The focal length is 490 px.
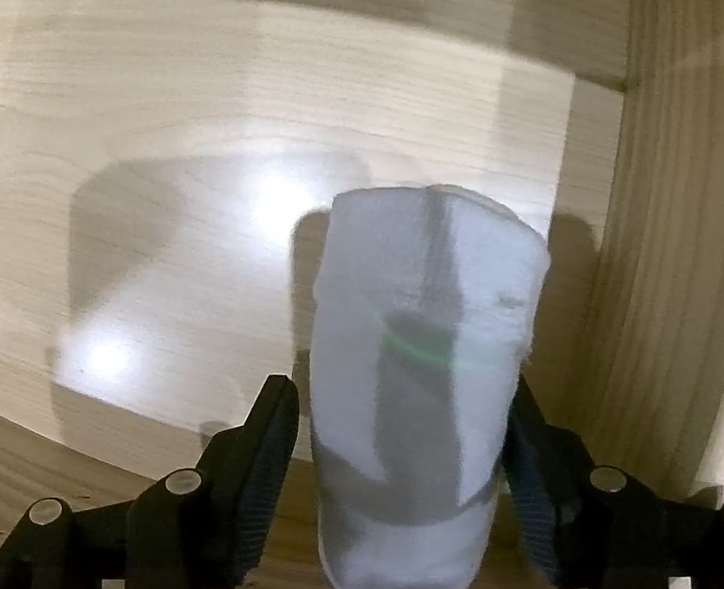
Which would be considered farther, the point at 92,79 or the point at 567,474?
the point at 92,79

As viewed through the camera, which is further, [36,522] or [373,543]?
[373,543]

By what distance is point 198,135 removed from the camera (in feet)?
0.470

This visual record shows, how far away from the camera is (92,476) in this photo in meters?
0.176

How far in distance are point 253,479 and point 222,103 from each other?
0.365ft

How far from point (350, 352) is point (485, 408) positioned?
30 mm

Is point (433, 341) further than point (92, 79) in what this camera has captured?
No

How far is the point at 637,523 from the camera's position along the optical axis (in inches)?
2.54

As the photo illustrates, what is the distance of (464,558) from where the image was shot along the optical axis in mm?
101

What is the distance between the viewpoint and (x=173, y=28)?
0.136 m

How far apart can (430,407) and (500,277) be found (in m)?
0.030

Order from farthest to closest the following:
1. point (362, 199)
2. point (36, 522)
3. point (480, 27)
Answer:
point (480, 27)
point (362, 199)
point (36, 522)

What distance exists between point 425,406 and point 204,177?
0.326 feet

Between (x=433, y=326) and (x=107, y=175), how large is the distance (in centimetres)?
12.3

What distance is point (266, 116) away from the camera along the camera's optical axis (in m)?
0.142

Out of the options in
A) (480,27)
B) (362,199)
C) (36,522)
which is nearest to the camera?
(36,522)

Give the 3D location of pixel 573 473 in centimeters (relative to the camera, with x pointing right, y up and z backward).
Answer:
(3.9, -3.4, -8.1)

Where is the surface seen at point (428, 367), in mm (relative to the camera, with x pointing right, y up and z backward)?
(13, -14, -95)

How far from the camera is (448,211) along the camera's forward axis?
0.090m

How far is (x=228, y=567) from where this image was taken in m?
0.067

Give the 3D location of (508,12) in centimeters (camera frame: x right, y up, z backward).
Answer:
(4.6, 9.0, -13.3)

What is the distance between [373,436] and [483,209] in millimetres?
51

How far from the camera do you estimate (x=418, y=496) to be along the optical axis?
0.099 metres
